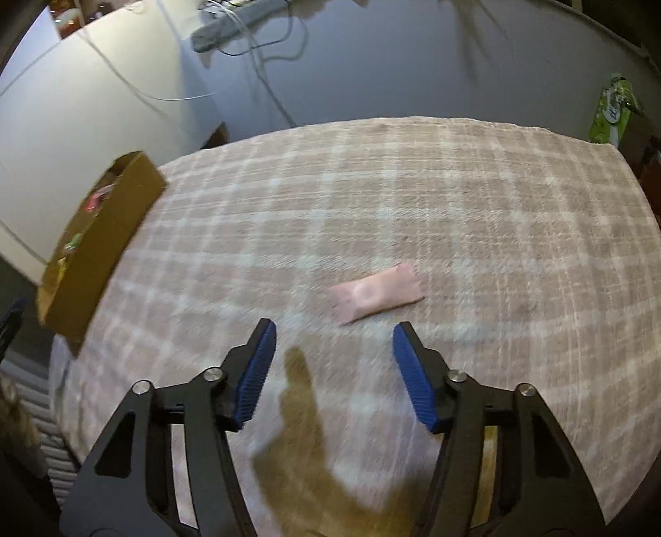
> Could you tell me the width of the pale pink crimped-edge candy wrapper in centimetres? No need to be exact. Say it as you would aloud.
Two centimetres
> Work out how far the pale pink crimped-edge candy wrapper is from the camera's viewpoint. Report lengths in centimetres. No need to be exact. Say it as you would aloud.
Thirteen centimetres
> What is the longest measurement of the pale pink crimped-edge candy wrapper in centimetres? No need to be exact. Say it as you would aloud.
Five centimetres
